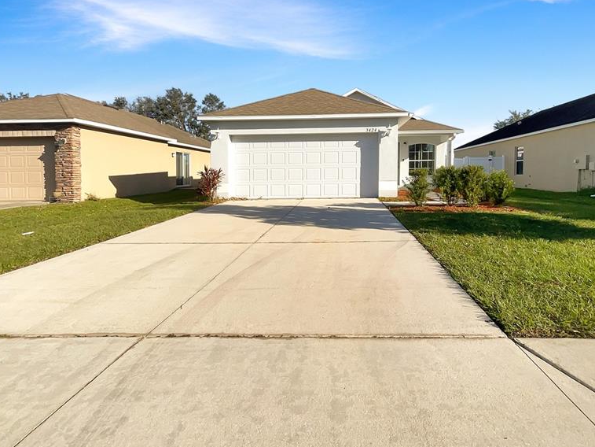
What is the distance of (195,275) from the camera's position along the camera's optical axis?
5.52 meters

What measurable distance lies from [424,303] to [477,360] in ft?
3.94

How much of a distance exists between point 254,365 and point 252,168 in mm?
13040

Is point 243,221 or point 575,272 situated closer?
point 575,272

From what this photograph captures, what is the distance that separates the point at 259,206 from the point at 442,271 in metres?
8.82

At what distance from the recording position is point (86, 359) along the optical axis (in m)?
3.38

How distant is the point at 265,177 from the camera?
1564 cm

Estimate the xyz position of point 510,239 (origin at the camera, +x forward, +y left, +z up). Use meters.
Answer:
(6.84, -3.83, -0.28)

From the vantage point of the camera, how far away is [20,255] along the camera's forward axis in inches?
274

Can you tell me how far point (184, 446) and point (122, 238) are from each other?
688 centimetres

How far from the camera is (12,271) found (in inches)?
240

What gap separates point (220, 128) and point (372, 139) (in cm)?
589

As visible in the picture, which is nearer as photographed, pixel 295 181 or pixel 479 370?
pixel 479 370

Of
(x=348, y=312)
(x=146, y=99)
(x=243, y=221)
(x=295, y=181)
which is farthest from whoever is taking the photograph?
(x=146, y=99)

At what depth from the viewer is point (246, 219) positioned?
1037 cm

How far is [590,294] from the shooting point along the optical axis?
13.2 ft

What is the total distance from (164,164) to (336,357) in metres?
21.9

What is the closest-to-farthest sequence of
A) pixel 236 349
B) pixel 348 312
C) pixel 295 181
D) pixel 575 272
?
pixel 236 349
pixel 348 312
pixel 575 272
pixel 295 181

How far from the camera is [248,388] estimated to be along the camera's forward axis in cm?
281

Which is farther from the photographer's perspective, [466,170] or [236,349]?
[466,170]

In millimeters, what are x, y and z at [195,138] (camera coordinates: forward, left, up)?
(30832, 7680, 6561)

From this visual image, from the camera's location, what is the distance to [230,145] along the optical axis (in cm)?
1556

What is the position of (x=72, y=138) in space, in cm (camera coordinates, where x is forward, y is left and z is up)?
(1549, 830, 322)
